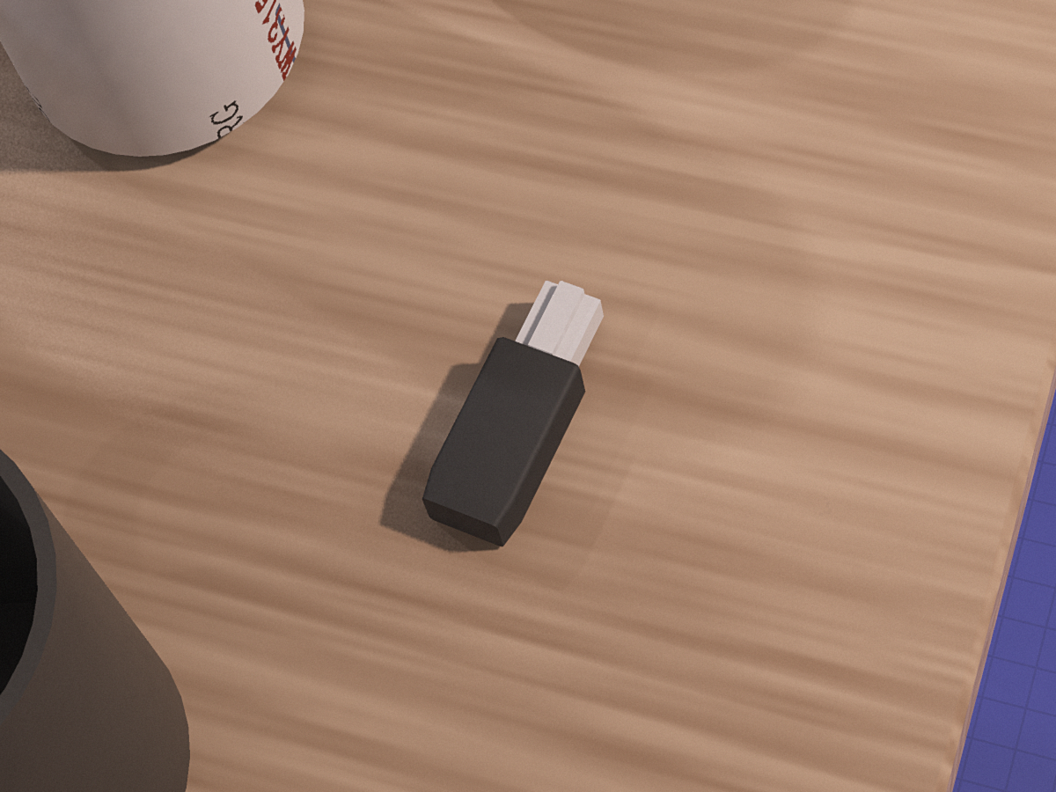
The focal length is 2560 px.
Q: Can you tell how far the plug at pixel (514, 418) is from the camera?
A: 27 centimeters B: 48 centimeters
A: B
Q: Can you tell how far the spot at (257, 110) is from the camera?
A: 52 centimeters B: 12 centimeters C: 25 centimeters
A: A
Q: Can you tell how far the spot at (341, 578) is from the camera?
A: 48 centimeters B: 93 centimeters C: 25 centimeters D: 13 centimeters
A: A
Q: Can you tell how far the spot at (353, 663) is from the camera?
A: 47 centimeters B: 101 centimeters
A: A
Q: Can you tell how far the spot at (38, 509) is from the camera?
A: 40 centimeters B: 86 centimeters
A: A
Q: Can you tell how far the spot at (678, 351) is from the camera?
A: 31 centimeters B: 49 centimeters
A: B
